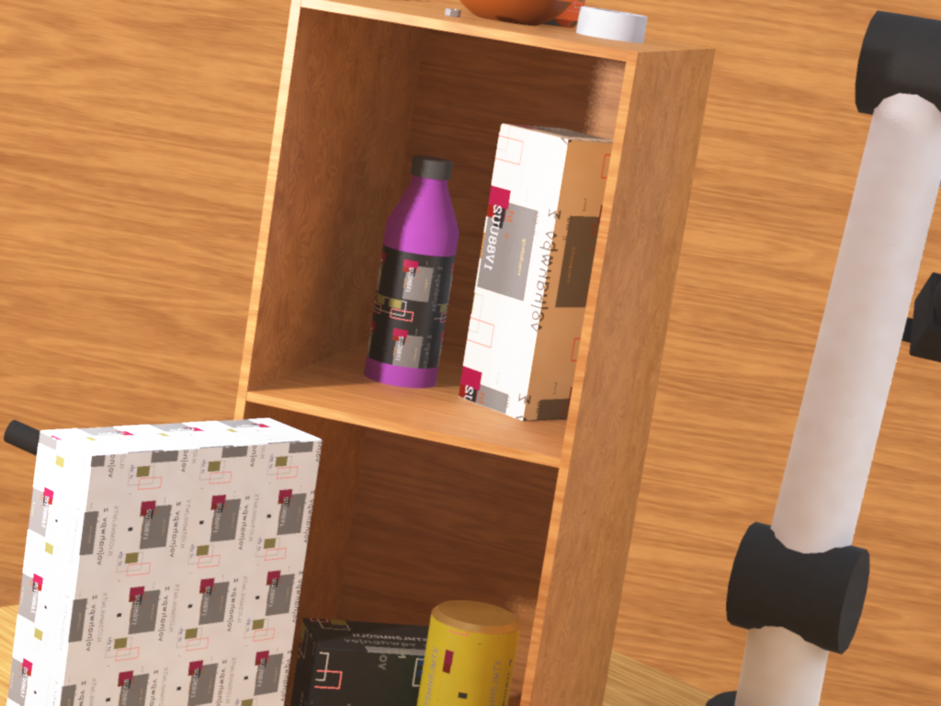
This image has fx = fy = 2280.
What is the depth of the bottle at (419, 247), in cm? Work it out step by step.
Actual span ≈ 16.9 cm
Endpoints: (398, 385), (433, 157)
Span in pixels = √((433 - 398)² + (385 - 157)²) = 231 px
Depth = focal length × actual span / span in pixels = 2280 × 16.9 / 231 = 166.8 cm
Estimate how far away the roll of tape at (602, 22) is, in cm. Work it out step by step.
Actual span ≈ 4.8 cm
Endpoints: (578, 19), (644, 29)
Span in pixels = √((644 - 578)² + (29 - 19)²) = 67 px
Depth = focal length × actual span / span in pixels = 2280 × 4.8 / 67 = 163.3 cm
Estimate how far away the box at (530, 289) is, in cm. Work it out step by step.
Actual span ≈ 20.7 cm
Endpoints: (510, 415), (557, 128)
Span in pixels = √((557 - 510)² + (415 - 128)²) = 291 px
Depth = focal length × actual span / span in pixels = 2280 × 20.7 / 291 = 162.2 cm
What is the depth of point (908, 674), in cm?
426.5
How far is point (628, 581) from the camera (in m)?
4.29
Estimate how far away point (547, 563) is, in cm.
154.0
